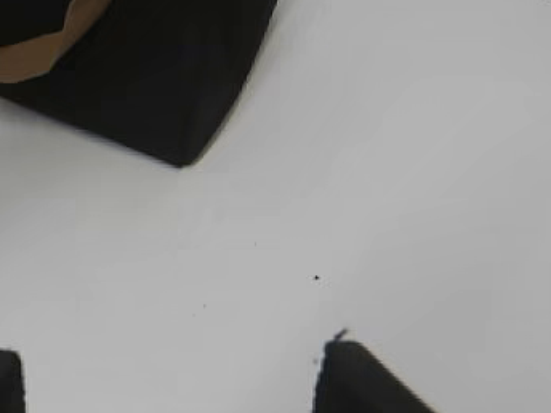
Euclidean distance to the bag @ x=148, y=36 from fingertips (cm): 36
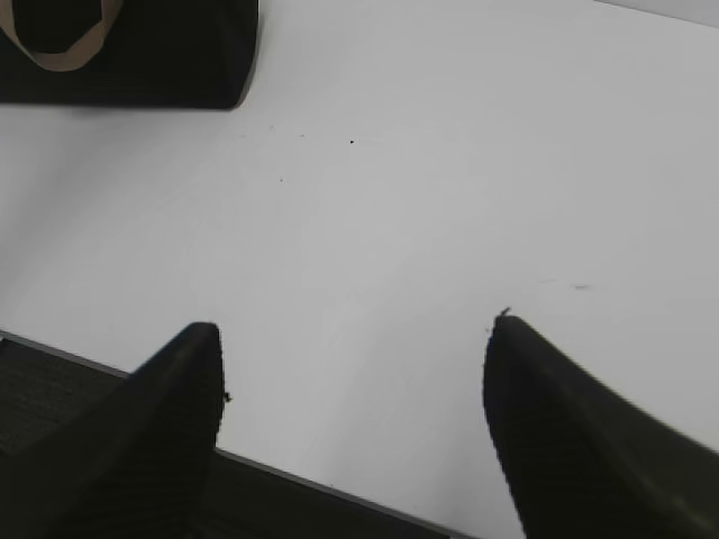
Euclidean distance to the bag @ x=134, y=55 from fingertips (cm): 42
